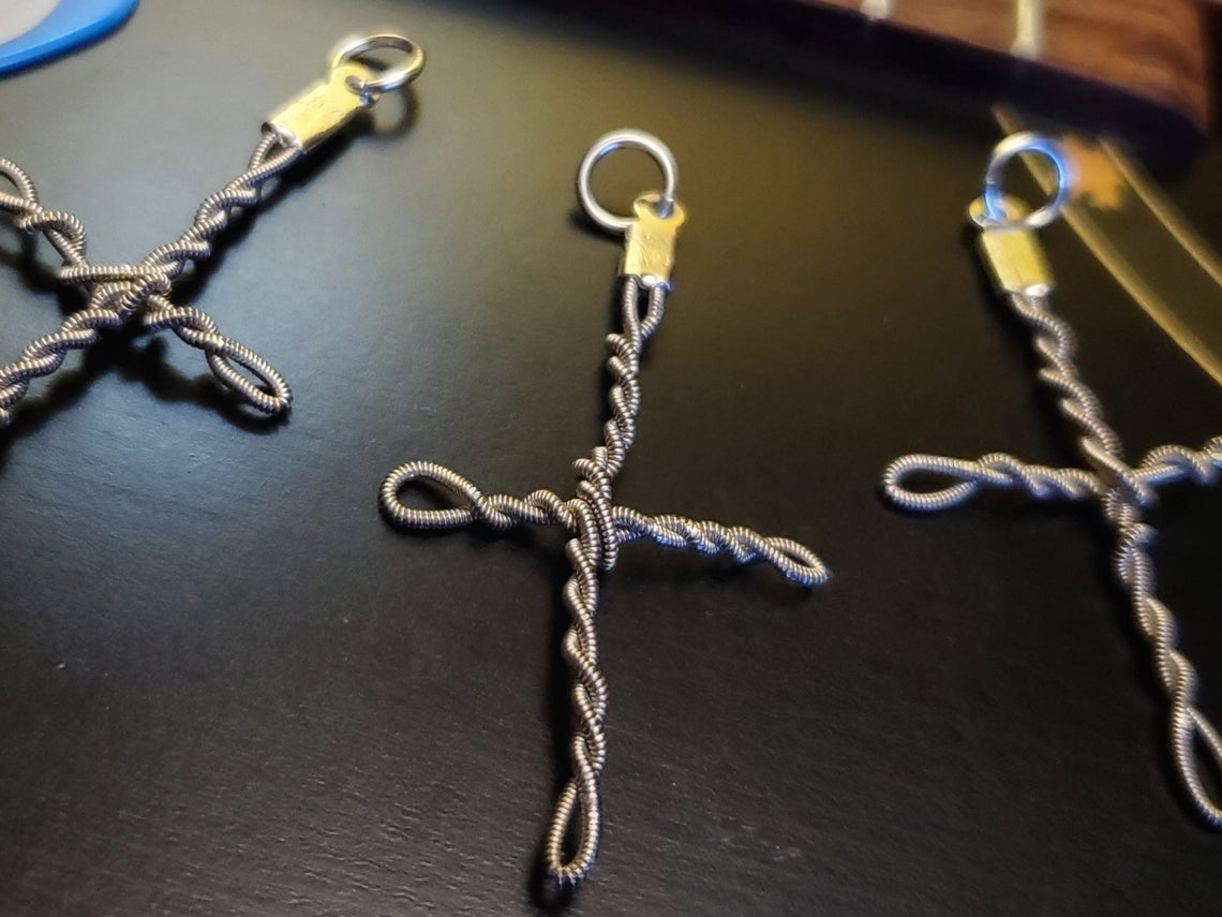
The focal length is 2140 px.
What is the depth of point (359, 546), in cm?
13.6
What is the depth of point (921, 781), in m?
0.133
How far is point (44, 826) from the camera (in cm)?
12.3
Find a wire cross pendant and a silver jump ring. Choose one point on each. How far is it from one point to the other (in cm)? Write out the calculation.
Wire cross pendant: at (600, 503), depth ≈ 13.6 cm
Silver jump ring: at (624, 144), depth ≈ 15.6 cm
Gap in the image plane ≈ 2.5 cm
Depth gap = 15.6 − 13.6 = 2.0 cm
Straight-line distance = √(gap in the image plane² + depth gap²) = √(2.5² + 2.0²) = 3.2 cm
